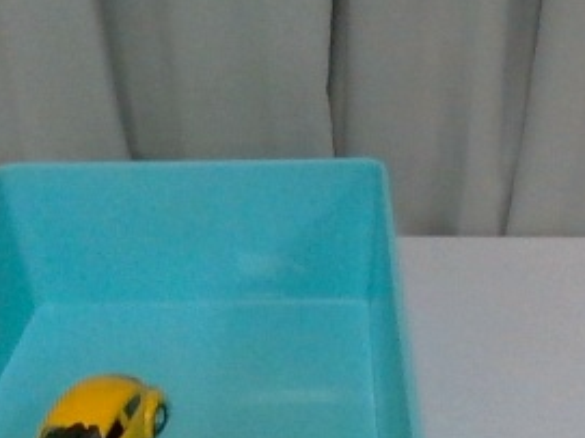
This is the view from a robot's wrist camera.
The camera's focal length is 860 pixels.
how far away is point (x=311, y=374) from the camera in this shot
Point (x=311, y=374) sits about 516 mm away.
How much distance separates the camera from point (x=374, y=275)?
Close to 531 mm.
From this vantage point, how far off is point (x=20, y=400)?
Roughly 495 mm from the viewpoint.
Guess how far point (x=463, y=7) is from the lens.
518 mm.
What's the distance from my viewpoint to point (x=324, y=93)?
It's about 544 mm away.
